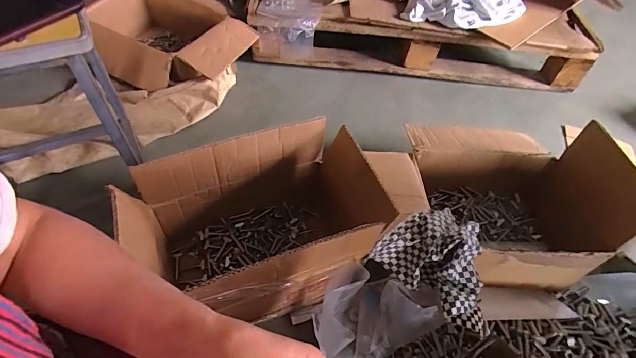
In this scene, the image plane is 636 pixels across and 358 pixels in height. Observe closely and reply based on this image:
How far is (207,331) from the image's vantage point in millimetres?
246

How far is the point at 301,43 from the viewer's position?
1.142 metres

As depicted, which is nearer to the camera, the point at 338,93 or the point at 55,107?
the point at 55,107

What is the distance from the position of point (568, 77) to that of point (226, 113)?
1133mm

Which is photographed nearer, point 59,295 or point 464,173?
point 59,295

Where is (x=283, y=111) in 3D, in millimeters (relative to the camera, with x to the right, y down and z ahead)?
(-108, -214, 1127)

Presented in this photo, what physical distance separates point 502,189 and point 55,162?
3.464 feet

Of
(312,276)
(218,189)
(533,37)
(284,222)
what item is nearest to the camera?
(312,276)

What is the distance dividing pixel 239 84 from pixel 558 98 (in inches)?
43.76

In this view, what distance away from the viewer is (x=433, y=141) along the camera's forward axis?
2.633 feet

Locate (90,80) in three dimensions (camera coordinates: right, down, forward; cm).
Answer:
(-31.9, -13.8, 50.0)

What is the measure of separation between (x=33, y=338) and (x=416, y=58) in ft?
3.915

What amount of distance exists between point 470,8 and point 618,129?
2.184 feet

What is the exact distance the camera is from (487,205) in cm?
85.4

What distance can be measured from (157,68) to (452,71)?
37.51 inches

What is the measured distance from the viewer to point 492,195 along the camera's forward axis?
0.868 m

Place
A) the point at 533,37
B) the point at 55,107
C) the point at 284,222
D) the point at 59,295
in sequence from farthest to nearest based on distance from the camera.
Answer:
the point at 533,37 > the point at 55,107 > the point at 284,222 > the point at 59,295

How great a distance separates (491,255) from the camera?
626 millimetres

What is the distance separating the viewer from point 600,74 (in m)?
1.363

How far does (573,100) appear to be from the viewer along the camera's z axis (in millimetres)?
1270

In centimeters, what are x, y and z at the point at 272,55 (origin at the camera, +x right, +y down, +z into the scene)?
(-15.1, -41.2, 119.6)

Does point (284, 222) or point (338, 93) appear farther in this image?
point (338, 93)

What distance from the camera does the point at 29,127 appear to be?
35.82 inches
